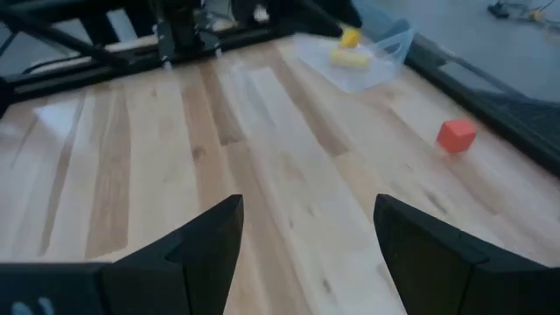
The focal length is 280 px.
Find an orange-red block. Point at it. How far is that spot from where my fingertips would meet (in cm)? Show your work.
Where the fingertips would meet: pixel (311, 207), depth ≈ 10.9 cm
Orange-red block: pixel (458, 131), depth ≈ 35.9 cm
Ahead = object depth - fingertip depth = 35.9 - 10.9 = 25.0 cm
Right of the fingertips ≈ 21.2 cm
Down from the fingertips ≈ -5.4 cm
Total distance = sqrt(ahead^2 + right^2 + down^2) = sqrt(25.0^2 + 21.2^2 + (-5.4)^2) = 33.2 cm
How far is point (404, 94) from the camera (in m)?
0.466
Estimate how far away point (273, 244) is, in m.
0.305
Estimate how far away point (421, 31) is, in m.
2.705
